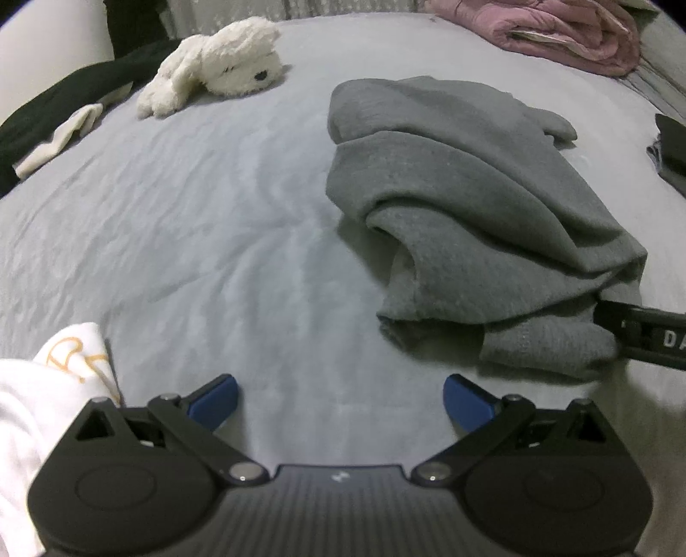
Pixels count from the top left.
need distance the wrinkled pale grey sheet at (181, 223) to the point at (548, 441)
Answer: 0.25 m
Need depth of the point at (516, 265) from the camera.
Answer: 0.13 m
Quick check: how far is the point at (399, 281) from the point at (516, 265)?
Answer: 0.06 m
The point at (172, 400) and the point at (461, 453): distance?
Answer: 0.09 m
